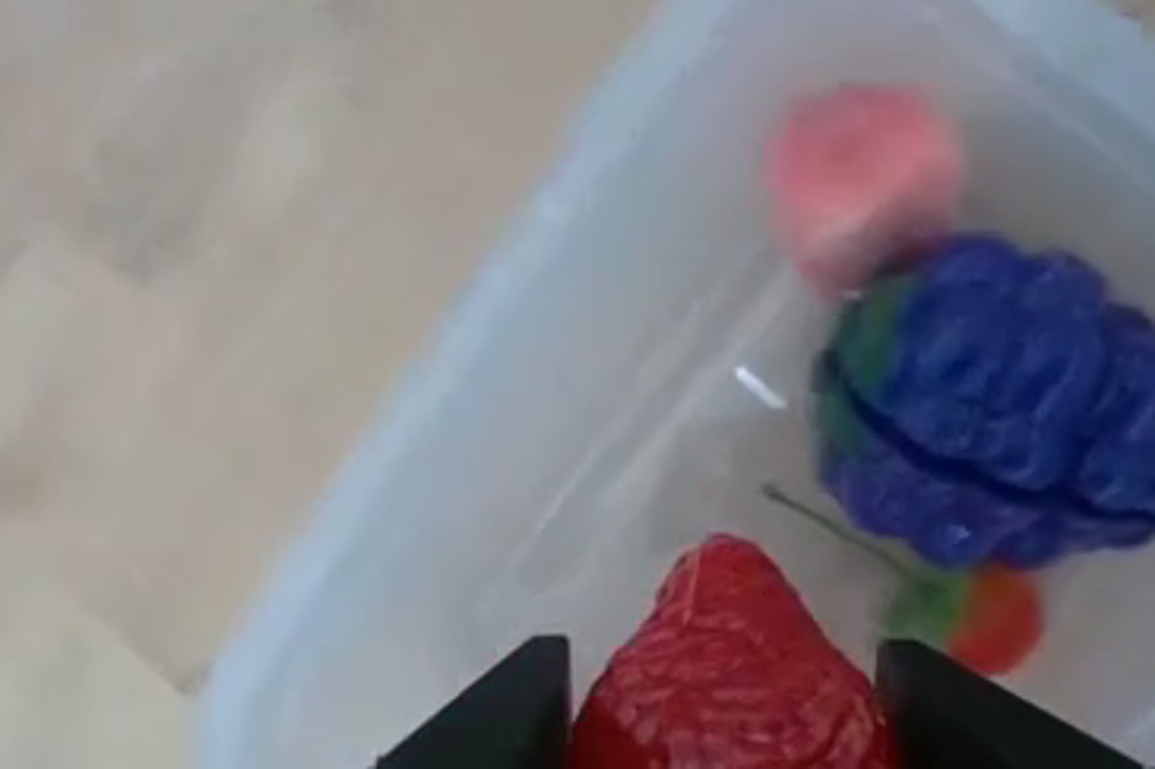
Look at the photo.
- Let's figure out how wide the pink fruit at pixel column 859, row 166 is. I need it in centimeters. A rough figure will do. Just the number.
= 3
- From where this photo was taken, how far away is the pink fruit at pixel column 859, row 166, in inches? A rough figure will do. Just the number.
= 6
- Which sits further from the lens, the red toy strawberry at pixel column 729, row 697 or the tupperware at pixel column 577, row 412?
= tupperware
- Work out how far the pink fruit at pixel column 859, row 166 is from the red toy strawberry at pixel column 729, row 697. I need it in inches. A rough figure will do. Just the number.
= 4
